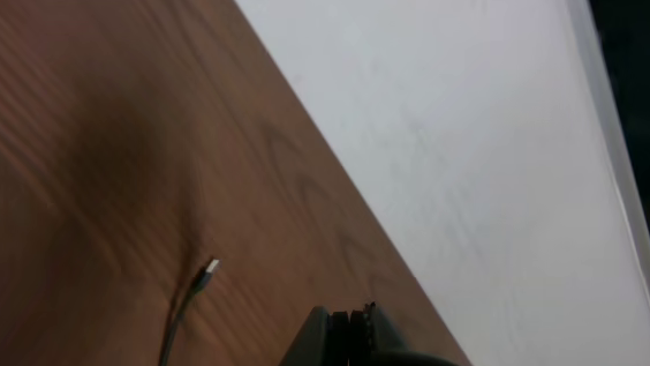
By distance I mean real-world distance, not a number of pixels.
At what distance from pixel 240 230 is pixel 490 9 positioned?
382mm

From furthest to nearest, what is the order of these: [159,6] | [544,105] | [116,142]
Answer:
[544,105], [159,6], [116,142]

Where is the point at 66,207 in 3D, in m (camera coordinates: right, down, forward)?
(-0.206, 0.019, 0.307)

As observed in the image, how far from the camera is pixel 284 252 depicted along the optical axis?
1.564ft

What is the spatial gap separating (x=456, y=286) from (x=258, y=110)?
1.625ft

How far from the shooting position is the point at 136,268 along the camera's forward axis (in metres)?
0.335

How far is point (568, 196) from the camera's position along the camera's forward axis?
51.8 cm

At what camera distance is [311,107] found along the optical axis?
22.88 inches

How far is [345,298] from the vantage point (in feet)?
1.787

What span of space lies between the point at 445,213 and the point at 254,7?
42.4 centimetres

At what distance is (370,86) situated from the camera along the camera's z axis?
52.6cm

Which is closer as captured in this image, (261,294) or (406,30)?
(261,294)

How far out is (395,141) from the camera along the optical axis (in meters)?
0.564

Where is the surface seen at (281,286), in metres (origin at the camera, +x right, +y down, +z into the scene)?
(-0.052, 0.127, 0.458)

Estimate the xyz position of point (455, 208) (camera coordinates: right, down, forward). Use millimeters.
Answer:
(214, 41, 599)

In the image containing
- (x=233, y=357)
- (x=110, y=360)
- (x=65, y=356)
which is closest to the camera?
(x=65, y=356)

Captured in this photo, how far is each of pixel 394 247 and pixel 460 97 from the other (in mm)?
315

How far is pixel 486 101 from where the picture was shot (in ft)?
1.577

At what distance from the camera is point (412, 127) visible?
0.542m

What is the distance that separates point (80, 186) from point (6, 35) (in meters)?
0.128

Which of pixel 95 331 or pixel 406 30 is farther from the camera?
pixel 406 30

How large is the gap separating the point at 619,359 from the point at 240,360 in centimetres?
74.5

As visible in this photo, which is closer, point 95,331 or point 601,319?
point 95,331
